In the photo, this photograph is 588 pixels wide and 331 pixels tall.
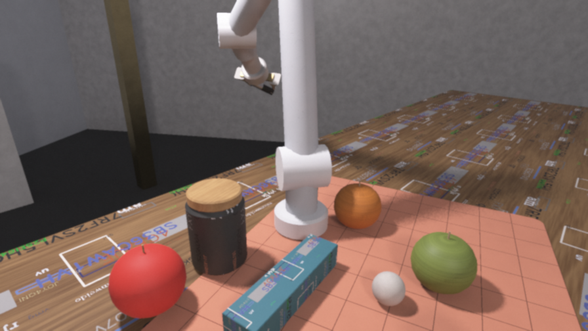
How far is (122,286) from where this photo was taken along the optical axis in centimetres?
35.7

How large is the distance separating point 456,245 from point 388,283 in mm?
97

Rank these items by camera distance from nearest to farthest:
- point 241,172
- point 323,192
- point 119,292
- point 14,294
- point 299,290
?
point 119,292
point 299,290
point 14,294
point 323,192
point 241,172

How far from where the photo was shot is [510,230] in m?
0.574

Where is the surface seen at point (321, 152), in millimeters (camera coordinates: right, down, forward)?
(42, -20, 514)

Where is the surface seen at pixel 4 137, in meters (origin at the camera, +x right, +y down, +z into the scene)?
(-1.901, -0.183, 2.228)

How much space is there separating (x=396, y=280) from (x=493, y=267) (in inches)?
7.24

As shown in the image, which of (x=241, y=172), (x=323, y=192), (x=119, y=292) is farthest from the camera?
(x=241, y=172)

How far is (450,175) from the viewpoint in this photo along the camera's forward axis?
786mm

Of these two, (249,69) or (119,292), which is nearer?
(119,292)

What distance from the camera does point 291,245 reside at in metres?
0.526

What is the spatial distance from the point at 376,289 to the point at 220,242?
0.202m

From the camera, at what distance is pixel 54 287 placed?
0.436 m

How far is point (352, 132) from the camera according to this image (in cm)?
108.5

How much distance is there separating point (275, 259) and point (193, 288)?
0.395ft

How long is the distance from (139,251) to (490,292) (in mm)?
438

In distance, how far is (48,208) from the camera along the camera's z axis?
2.386m

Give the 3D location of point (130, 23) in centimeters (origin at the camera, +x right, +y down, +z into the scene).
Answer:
(-109.7, -94.8, 227.0)

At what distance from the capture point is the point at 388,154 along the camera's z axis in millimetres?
903

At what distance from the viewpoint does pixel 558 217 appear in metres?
0.617

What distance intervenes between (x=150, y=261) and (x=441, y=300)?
35.3 centimetres

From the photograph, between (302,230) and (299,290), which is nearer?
(299,290)
